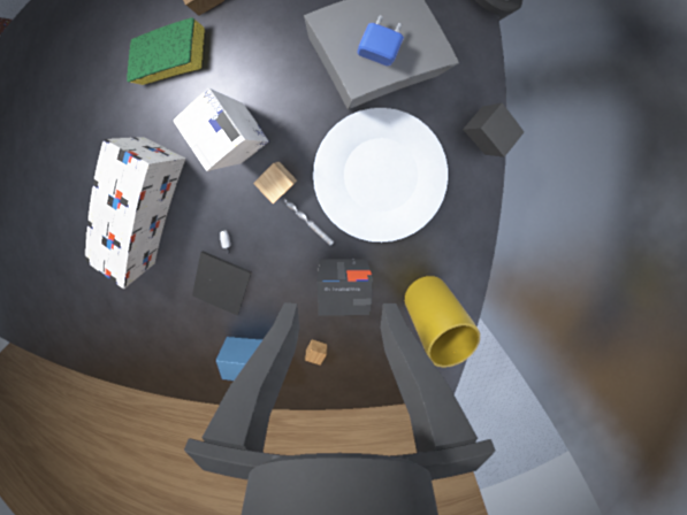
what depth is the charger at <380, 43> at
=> 178mm
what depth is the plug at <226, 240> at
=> 327mm
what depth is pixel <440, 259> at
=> 363mm
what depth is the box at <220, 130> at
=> 197mm
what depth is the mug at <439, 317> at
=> 289mm
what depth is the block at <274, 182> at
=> 281mm
